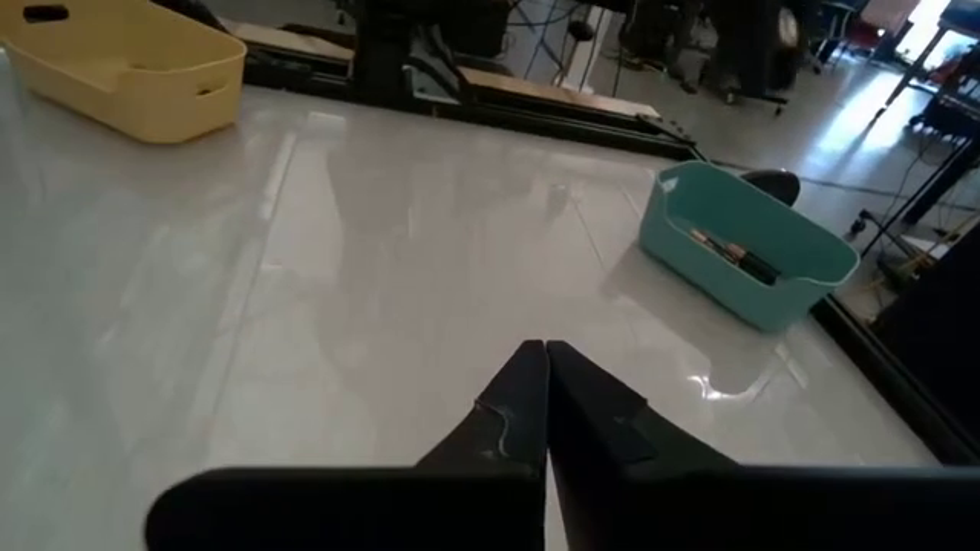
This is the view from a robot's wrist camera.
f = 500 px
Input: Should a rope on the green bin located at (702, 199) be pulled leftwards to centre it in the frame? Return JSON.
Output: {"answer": "yes"}
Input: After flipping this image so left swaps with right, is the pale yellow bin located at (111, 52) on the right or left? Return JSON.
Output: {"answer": "right"}
